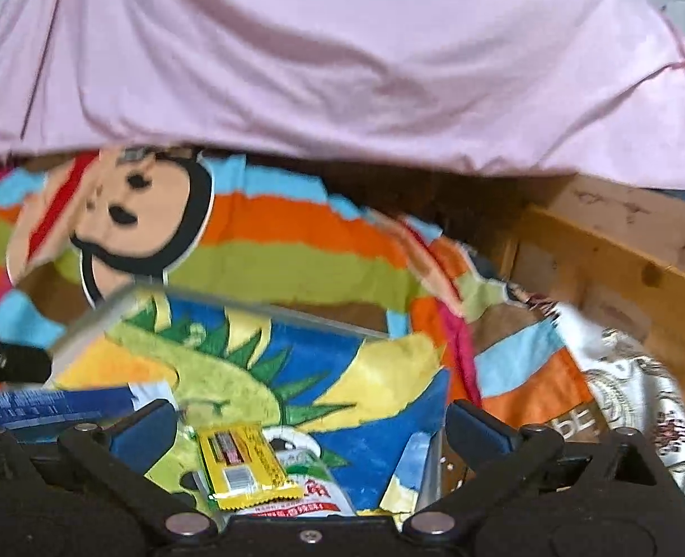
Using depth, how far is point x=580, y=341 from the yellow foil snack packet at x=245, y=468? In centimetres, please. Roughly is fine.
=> Roughly 30 centimetres.
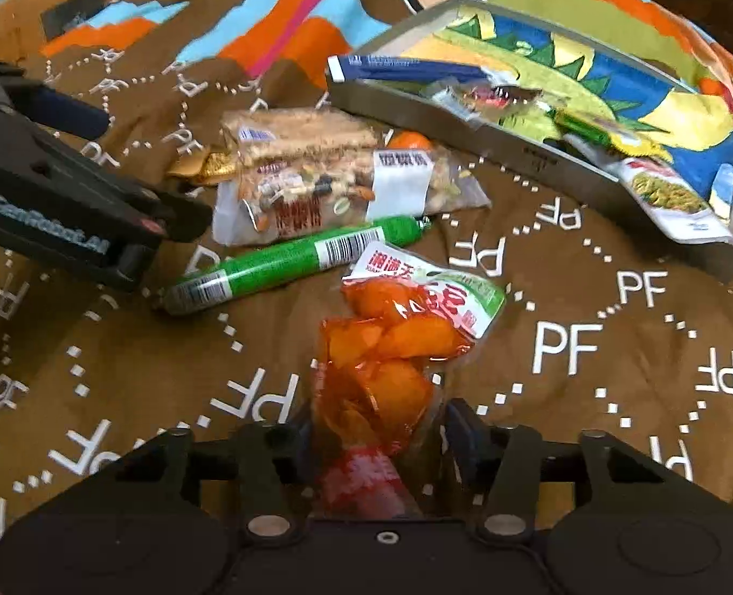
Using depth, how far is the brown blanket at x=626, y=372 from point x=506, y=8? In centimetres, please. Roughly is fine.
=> Roughly 43 centimetres.
